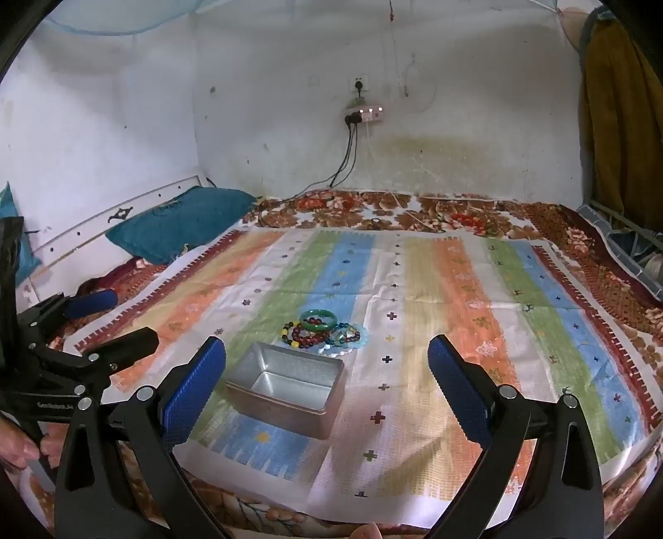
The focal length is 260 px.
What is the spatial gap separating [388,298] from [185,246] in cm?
75.0

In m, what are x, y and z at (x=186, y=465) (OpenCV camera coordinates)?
(-0.186, 0.251, 0.216)

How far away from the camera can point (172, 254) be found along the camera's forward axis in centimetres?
78.7

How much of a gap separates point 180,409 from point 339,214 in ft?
3.41

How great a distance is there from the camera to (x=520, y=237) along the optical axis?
0.77 m

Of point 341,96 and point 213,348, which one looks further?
point 341,96

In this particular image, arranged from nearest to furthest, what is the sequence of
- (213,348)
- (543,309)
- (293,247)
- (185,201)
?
(213,348) → (543,309) → (293,247) → (185,201)

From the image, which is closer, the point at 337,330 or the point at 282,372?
the point at 282,372

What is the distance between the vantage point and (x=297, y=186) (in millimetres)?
1222

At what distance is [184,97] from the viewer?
3.440 ft

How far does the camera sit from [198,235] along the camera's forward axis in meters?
0.90

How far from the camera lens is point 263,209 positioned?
3.856 ft

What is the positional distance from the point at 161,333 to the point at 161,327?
26mm

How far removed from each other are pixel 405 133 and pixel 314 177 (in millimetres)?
482

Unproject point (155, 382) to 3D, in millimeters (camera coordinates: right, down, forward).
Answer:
(-309, 196, 341)

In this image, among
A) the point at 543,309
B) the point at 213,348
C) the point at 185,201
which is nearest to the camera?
the point at 213,348

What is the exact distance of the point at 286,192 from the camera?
1.25 metres

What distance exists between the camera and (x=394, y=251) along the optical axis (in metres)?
0.76

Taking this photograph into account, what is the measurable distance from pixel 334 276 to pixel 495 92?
1.08 m

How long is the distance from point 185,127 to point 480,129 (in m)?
1.54

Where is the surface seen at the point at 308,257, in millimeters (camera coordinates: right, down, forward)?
(-67, -40, 761)

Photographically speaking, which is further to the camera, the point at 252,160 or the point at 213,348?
the point at 252,160

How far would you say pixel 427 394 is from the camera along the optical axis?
0.32 metres
